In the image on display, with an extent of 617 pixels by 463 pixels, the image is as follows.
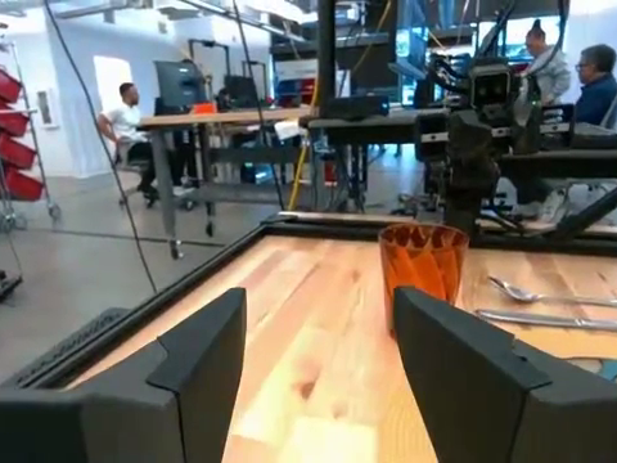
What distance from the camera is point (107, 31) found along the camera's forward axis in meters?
5.31

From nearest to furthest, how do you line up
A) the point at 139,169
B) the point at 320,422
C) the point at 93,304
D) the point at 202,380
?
1. the point at 202,380
2. the point at 320,422
3. the point at 93,304
4. the point at 139,169

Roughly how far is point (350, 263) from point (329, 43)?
0.65 m

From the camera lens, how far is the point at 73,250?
3229mm

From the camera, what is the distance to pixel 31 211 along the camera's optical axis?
436.5cm

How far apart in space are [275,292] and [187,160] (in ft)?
11.76

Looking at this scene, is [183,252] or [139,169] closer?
[183,252]

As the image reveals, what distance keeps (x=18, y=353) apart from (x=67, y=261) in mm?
1244

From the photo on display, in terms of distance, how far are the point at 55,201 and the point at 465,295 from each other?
208.41 inches

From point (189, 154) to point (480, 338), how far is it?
4.04 meters

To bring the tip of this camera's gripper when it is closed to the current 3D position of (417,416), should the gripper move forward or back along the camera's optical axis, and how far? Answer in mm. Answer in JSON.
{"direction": "forward", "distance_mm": 233}

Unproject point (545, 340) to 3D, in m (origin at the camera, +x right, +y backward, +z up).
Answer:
(0.247, -0.446, -0.114)

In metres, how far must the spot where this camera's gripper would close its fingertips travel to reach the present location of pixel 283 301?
0.45

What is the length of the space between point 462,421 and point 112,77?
625.1 centimetres

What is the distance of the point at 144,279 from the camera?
8.740 ft

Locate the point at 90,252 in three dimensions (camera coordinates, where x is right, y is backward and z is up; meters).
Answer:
(-1.710, -3.155, -0.166)

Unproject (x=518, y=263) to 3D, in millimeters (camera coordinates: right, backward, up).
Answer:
(321, -654, -48)

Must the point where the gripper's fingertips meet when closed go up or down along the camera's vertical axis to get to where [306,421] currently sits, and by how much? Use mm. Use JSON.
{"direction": "down", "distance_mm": 136}

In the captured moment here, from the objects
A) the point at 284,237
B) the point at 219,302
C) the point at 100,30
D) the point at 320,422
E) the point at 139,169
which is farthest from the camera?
the point at 100,30

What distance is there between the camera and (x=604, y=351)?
423 millimetres

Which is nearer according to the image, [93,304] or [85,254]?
[93,304]

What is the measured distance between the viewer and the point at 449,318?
0.09 m

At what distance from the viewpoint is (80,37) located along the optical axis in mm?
5150

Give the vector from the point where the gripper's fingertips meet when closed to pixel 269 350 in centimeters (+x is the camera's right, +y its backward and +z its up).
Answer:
(-4.7, -33.3, -10.7)

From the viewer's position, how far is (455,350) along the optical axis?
7.7 centimetres

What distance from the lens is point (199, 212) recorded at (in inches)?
162.76

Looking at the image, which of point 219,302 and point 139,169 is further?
point 139,169
